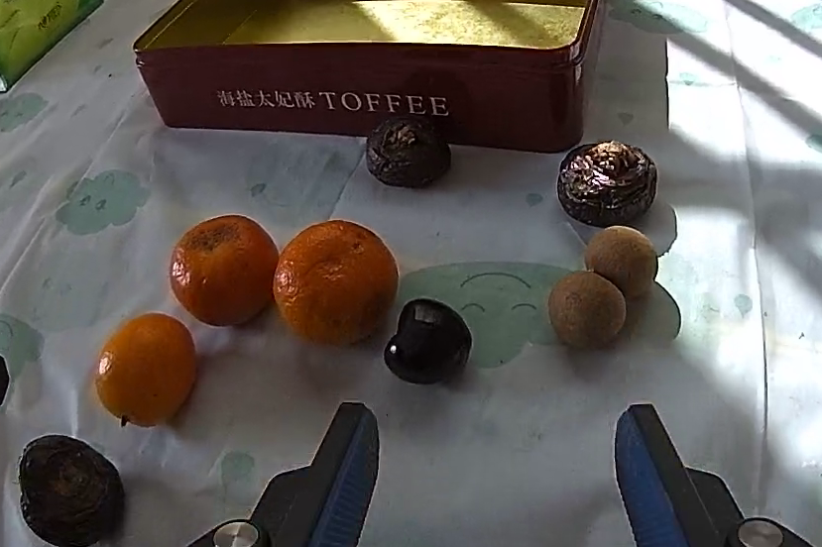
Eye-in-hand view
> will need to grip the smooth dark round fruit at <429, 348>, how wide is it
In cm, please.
2.3 cm.
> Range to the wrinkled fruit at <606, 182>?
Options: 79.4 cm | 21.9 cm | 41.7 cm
21.9 cm
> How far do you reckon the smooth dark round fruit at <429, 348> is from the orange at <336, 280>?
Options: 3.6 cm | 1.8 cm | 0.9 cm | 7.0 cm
3.6 cm
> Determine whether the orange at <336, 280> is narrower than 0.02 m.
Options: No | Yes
No
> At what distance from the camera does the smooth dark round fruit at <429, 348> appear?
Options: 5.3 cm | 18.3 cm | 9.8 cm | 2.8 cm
18.3 cm
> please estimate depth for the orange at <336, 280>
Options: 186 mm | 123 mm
186 mm
